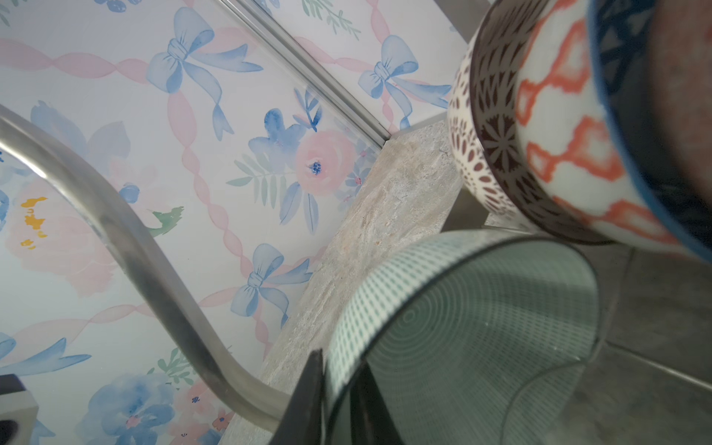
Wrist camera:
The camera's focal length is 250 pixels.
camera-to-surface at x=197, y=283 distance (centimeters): 46.7
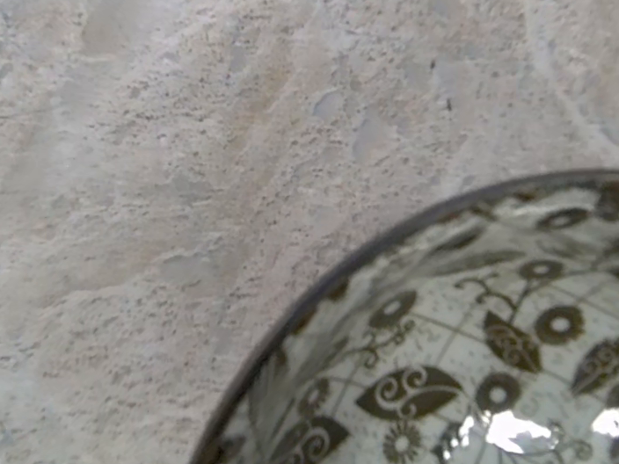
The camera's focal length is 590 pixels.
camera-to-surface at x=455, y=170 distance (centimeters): 13.5
